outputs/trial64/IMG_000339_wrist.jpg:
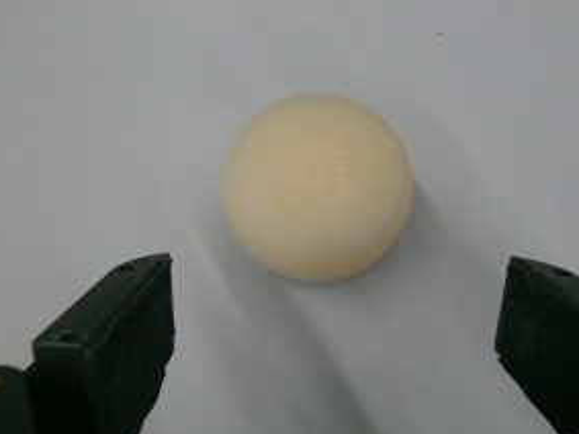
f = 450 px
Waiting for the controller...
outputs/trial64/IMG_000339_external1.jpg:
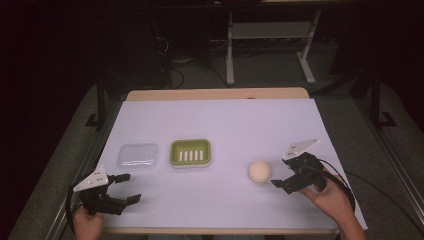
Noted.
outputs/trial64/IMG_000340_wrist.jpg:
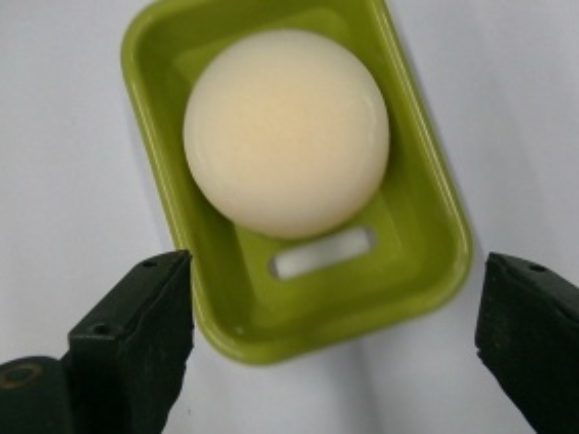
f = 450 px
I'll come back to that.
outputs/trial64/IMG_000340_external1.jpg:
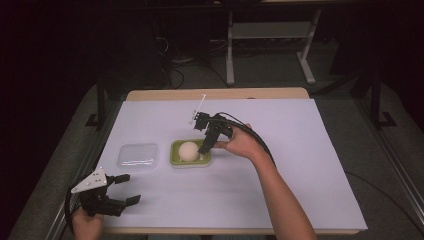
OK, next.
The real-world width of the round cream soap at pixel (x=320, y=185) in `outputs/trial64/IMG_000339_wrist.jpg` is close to 7 cm.
